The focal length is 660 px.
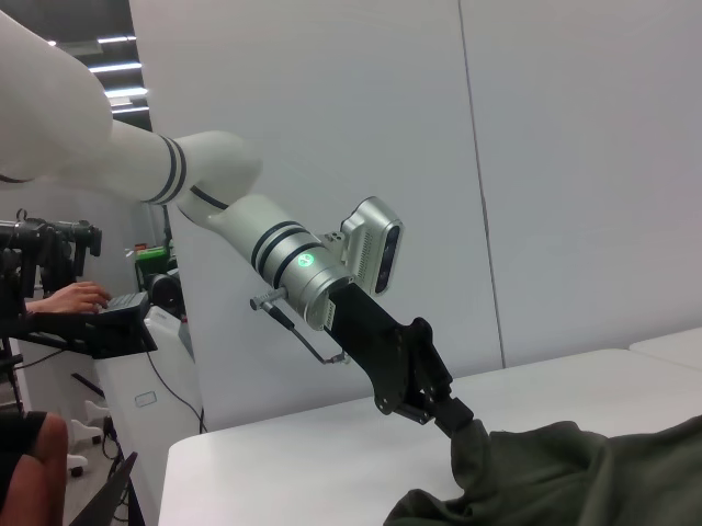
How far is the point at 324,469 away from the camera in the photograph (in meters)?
0.64

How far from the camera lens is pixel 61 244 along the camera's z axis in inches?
77.32

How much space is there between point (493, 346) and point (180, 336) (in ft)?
3.37

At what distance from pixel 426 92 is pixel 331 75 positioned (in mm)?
124

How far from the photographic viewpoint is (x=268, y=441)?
750mm

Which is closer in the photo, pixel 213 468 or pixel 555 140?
pixel 213 468

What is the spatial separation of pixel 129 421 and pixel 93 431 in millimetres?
1862

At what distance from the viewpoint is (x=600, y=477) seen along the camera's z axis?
46.5 cm

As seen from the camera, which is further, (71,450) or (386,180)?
(71,450)

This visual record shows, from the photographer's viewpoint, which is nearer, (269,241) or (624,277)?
(269,241)

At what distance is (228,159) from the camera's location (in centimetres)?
63.8

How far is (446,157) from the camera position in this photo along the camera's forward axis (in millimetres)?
870

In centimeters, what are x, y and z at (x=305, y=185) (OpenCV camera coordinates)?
(-6.6, -10.1, 83.2)

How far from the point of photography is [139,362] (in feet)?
5.46

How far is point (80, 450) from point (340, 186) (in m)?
2.88

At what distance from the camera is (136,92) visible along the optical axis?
5.70 metres

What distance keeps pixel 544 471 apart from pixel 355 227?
261 mm

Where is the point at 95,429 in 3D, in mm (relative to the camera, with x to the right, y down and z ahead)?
(-1304, 813, 3340)

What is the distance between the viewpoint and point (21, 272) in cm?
155.8

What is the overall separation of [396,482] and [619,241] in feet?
1.74

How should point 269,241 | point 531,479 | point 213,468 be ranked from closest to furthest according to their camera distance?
point 531,479 < point 269,241 < point 213,468

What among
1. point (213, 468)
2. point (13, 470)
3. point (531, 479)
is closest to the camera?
point (531, 479)

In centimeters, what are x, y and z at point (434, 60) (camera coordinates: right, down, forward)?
(9.8, -26.2, 85.1)
